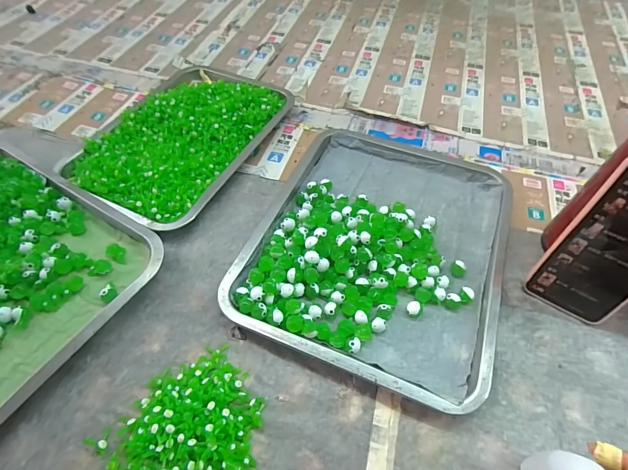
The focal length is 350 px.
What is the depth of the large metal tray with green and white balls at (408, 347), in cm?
39.2
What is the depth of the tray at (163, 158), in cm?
49.7
